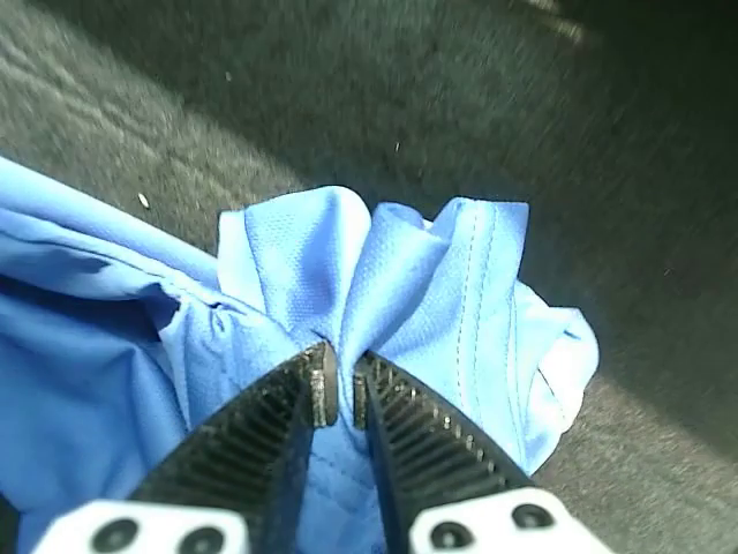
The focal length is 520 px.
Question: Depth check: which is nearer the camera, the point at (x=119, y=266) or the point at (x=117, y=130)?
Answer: the point at (x=119, y=266)

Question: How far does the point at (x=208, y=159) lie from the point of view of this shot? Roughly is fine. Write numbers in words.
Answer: eight inches

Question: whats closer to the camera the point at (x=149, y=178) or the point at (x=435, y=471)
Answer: the point at (x=435, y=471)

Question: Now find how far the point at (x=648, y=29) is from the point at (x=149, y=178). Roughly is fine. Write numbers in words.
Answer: eight inches

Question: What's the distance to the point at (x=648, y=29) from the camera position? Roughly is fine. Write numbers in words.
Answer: eight inches

